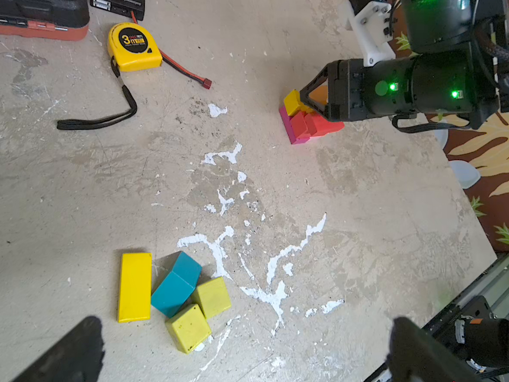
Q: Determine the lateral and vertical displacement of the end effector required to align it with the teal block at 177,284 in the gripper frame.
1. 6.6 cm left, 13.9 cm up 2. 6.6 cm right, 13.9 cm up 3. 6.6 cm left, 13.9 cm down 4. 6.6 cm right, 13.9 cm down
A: 3
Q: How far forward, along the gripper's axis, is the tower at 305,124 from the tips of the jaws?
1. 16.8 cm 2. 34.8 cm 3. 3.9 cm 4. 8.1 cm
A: 2
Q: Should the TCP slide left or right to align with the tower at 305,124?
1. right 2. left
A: 1
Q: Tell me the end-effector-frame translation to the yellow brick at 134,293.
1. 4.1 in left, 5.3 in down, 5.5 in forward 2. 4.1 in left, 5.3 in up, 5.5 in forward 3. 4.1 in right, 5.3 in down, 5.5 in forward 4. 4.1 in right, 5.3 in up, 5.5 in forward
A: 1
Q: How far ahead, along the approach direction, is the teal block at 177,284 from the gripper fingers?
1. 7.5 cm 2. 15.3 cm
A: 2
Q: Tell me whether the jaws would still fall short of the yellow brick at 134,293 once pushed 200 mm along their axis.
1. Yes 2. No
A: 2
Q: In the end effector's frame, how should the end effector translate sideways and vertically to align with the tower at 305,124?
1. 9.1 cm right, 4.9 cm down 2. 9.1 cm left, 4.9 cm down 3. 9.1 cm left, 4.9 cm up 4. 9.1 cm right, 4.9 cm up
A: 1
